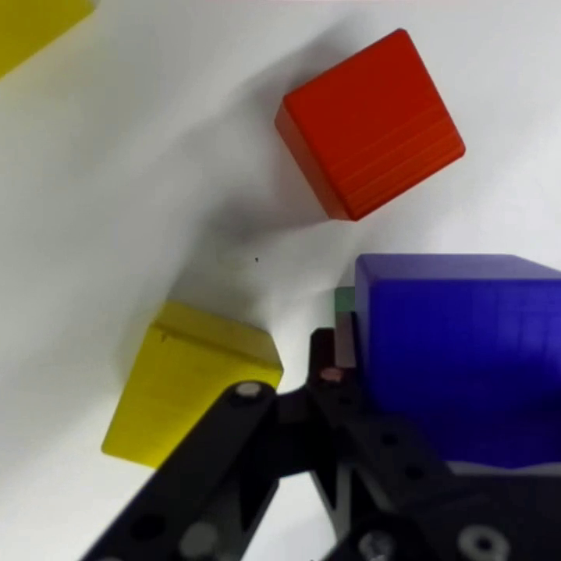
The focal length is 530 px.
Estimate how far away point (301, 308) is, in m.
0.239
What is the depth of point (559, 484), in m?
0.088
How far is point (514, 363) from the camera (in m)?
0.124
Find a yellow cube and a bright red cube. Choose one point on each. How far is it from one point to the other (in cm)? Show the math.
Yellow cube: pixel (186, 390), depth ~ 18.4 cm
Bright red cube: pixel (369, 129), depth ~ 18.4 cm
Difference across the image ~ 11.0 cm
Depth difference = 18.4 - 18.4 = 0.0 cm
Total distance = sqrt(difference across the image**2 + depth difference**2) = sqrt(11.0**2 + 0.0**2) = 11.0 cm
